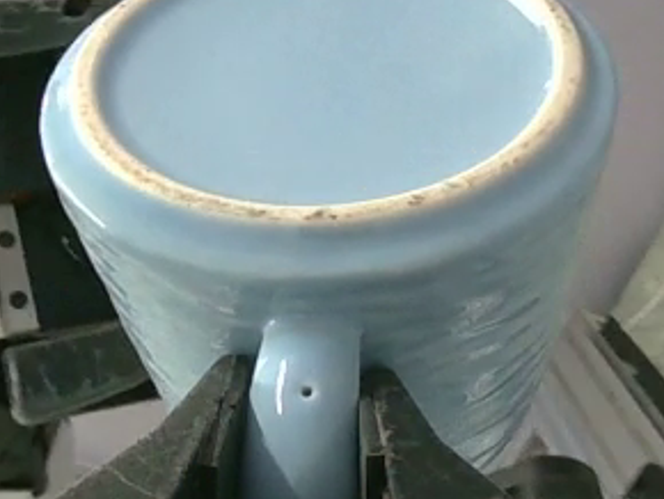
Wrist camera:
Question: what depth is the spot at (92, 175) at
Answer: Around 144 mm.

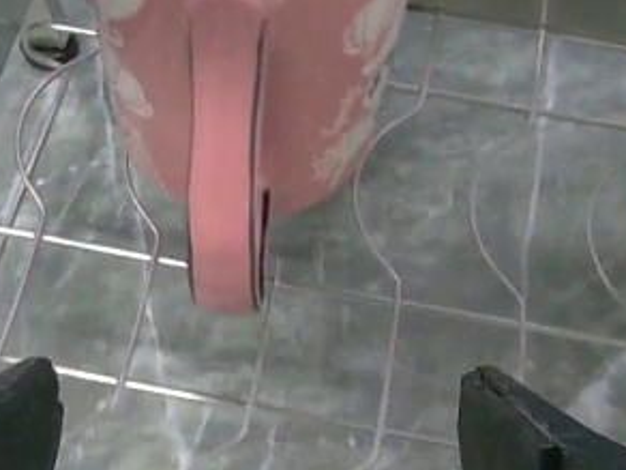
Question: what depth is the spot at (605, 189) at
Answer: Around 333 mm.

